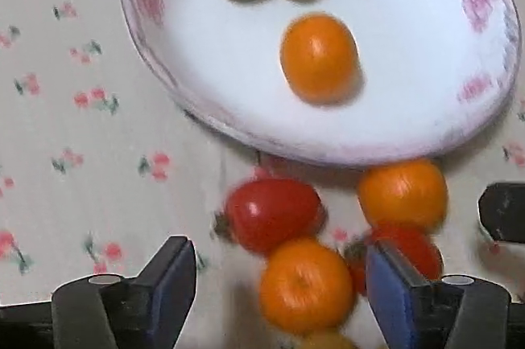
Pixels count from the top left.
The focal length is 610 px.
Which direction, right or left, gets the orange at (320, 55) over to the white plate at (431, 19)? Answer in JSON.

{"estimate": "right"}

Is the orange at (320, 55) too wide for the jaws at an opening of 2 cm? Answer in JSON.

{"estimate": true}

